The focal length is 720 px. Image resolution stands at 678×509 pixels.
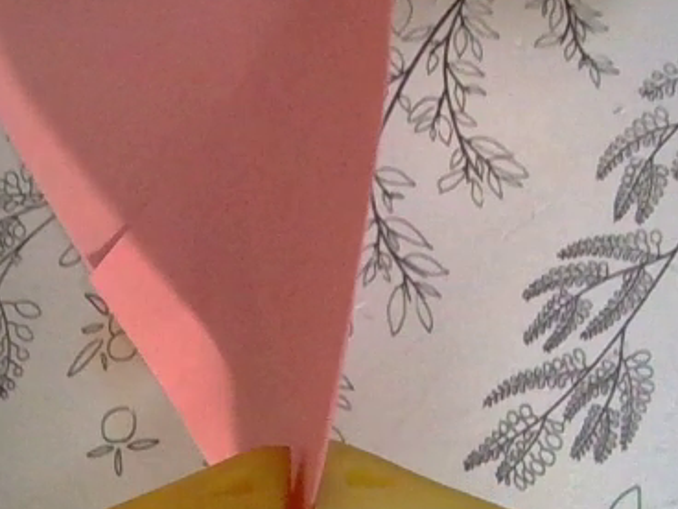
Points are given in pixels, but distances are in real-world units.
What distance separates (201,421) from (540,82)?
0.084 metres

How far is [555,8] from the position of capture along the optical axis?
5.36 inches

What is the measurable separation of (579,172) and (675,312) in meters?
0.028

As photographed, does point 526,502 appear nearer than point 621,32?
Yes

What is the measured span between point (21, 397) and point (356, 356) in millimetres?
56

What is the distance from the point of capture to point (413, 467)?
11.5 centimetres

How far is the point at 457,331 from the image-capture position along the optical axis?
120 millimetres

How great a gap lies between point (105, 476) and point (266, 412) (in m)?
0.028

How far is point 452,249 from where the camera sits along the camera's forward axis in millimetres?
124

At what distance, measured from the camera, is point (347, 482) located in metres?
0.081

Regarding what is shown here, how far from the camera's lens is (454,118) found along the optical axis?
13.0 centimetres

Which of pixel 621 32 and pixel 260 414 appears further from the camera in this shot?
pixel 621 32

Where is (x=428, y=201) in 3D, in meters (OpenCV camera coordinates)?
(0.015, -0.009, 0.126)

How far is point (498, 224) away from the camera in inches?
4.93

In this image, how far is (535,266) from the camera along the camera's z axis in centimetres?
12.3

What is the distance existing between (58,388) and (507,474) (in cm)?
7.4

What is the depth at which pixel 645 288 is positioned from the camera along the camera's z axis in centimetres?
12.3

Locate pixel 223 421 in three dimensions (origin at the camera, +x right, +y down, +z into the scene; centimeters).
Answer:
(-1.8, 2.7, 11.5)

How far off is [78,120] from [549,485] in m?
0.102

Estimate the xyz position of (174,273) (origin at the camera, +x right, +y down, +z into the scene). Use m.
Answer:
(-0.028, 0.003, 0.122)
